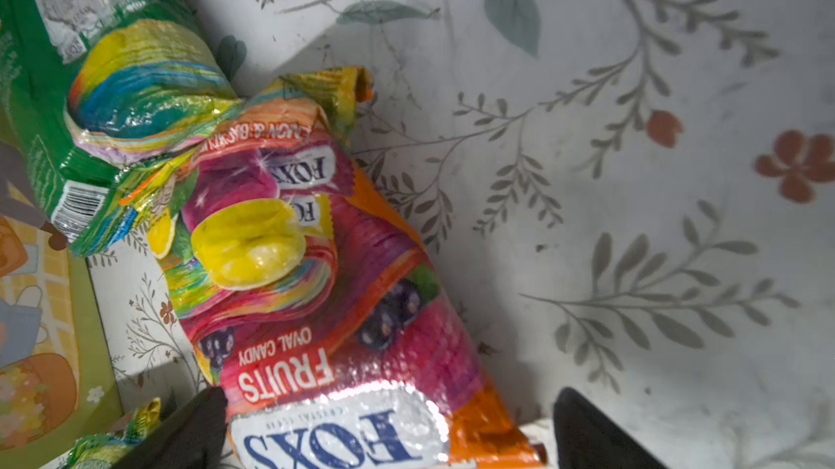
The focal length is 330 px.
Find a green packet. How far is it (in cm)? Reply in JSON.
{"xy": [115, 91], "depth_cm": 13.3}
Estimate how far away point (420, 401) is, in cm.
10.3
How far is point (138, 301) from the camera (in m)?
0.20
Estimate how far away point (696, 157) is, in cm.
9.5
